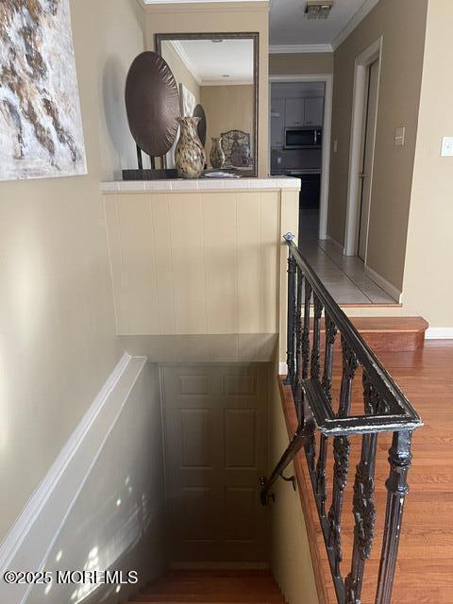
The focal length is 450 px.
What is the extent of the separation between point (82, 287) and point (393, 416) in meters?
1.54

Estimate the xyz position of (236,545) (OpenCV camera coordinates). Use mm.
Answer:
(89, 2194, 4012)

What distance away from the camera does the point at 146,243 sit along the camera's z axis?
2428 mm

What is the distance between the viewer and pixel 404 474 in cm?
85

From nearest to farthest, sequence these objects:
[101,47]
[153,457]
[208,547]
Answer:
1. [101,47]
2. [153,457]
3. [208,547]

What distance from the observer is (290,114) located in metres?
7.99

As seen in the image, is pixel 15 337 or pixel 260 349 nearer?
pixel 15 337

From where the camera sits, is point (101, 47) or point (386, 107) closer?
point (101, 47)

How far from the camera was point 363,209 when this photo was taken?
451 centimetres

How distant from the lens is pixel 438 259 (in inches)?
121

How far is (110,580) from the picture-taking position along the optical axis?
7.25 ft

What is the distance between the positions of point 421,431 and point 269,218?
1.29 meters

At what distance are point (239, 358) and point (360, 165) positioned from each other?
2798 mm

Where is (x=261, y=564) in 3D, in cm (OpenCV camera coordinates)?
(32, 235, 399)

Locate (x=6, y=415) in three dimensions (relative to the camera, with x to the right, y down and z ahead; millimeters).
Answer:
(-668, 345, 1352)

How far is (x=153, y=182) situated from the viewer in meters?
2.33

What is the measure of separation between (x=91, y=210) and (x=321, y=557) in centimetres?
174

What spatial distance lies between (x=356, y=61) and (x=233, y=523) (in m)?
4.45

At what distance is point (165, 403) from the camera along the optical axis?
139 inches

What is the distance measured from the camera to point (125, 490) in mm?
2568

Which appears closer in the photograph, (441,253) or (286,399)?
(286,399)

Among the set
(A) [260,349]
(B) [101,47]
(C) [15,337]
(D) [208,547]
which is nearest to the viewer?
(C) [15,337]

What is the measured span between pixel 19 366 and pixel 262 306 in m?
1.41
